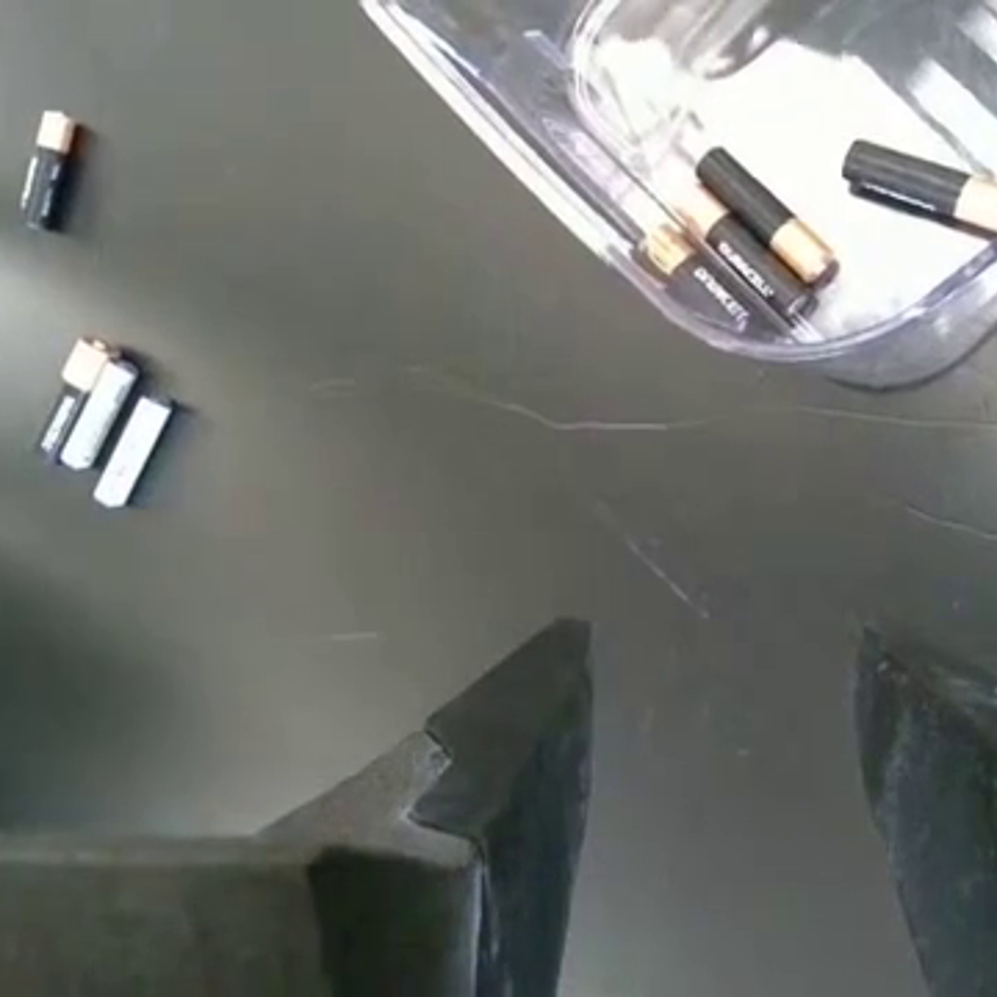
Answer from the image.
**If the arm was aimed at the dark copper-tipped battery @ [893, 178] but stopped at the silvery-white battery @ [150, 416], on which side of its target did it miss, left or right?**
left

**Does a tool sliding straight from the dark copper-tipped battery @ [893, 178] to the silvery-white battery @ [150, 416] move toward the image's left edge?**
yes

**If y increases upward from the bottom of the image, is the y of the silvery-white battery @ [150, 416] minus the y of the dark copper-tipped battery @ [893, 178] positive or negative?**
negative

